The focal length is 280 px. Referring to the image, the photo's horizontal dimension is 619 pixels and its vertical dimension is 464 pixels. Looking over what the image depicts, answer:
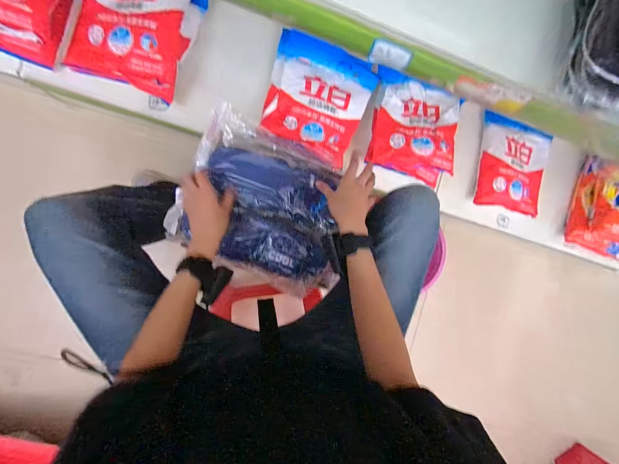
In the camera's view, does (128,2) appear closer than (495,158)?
Yes

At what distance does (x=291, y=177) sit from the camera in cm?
54.1

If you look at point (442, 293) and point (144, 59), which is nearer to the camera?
point (144, 59)

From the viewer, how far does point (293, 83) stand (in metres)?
0.734

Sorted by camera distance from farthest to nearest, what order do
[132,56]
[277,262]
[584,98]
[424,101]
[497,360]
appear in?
[497,360]
[424,101]
[132,56]
[277,262]
[584,98]

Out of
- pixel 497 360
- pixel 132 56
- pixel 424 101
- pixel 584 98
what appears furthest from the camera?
pixel 497 360

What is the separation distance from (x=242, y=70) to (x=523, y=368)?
2014 mm

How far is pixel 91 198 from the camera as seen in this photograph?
0.464 m

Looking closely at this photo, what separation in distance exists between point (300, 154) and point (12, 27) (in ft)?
2.367

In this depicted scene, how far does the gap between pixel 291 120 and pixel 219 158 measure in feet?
0.923

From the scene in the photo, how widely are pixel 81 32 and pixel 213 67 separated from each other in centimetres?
31.0

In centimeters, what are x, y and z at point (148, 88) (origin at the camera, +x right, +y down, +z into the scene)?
(-40.1, -35.9, 69.6)

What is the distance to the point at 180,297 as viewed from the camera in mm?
390

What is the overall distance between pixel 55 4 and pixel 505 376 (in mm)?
2420

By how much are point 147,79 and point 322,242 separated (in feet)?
1.948

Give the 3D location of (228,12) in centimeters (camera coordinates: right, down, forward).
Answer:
(-21.7, -58.7, 74.5)

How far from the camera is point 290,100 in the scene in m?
0.727

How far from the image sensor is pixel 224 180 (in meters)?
0.522

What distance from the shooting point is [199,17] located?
73.8cm

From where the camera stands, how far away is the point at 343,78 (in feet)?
2.505

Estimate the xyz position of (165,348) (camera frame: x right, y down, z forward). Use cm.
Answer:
(-19.1, 15.6, 37.1)

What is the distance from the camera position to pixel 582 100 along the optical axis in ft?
1.147

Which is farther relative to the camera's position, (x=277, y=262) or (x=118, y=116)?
(x=118, y=116)
